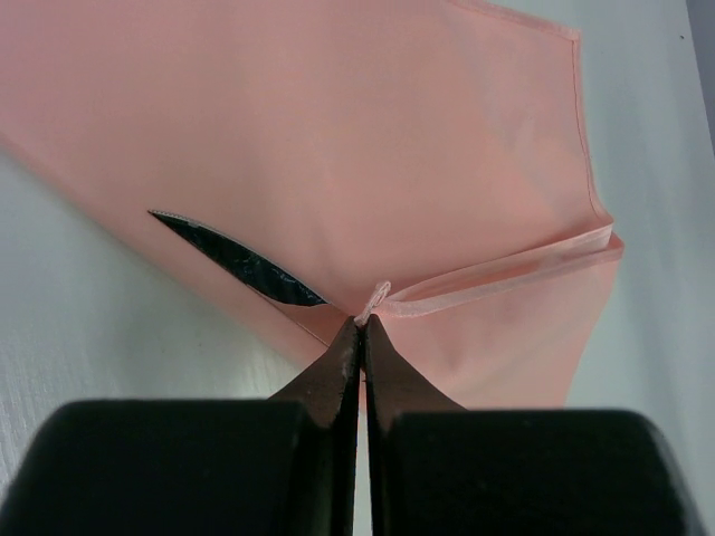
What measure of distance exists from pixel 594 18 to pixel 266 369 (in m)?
0.420

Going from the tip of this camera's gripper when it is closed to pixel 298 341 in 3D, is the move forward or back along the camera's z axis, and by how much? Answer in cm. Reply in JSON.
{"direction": "forward", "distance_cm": 4.7}

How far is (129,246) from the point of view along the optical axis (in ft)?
0.536

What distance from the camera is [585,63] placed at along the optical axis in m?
0.372

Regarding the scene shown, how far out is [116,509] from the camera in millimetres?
30

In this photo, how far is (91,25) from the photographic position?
6.45 inches

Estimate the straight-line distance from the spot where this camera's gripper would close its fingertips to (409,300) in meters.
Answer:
0.087

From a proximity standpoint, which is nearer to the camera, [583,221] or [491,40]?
[491,40]

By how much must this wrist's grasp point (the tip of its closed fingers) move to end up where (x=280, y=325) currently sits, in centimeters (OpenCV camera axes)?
(-3.5, 0.6, 4.4)

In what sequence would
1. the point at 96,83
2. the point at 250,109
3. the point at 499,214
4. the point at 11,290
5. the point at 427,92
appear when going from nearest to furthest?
1. the point at 11,290
2. the point at 96,83
3. the point at 250,109
4. the point at 427,92
5. the point at 499,214

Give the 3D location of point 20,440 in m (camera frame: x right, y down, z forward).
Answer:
(-0.111, 0.055, 0.140)

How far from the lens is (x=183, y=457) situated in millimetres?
32

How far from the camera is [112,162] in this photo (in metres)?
0.163

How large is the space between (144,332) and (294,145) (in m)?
0.105

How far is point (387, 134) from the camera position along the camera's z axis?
0.782ft

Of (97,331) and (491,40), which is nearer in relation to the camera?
(97,331)

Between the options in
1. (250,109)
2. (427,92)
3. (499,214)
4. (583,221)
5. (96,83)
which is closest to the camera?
(96,83)

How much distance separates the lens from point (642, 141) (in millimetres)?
419

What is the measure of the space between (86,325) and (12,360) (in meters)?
0.023

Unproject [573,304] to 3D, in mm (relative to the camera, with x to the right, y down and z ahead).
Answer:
(154, 25, 320)

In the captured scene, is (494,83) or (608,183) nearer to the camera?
(494,83)

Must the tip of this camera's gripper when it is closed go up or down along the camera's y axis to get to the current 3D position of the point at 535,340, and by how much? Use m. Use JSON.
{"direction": "down", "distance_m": 0.028}

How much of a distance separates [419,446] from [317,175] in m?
0.190

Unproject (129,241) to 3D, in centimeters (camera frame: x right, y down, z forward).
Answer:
(-8.8, -1.1, 16.4)

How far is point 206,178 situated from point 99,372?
0.085 m

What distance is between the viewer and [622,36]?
0.418 m

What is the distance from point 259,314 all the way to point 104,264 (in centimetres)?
6.2
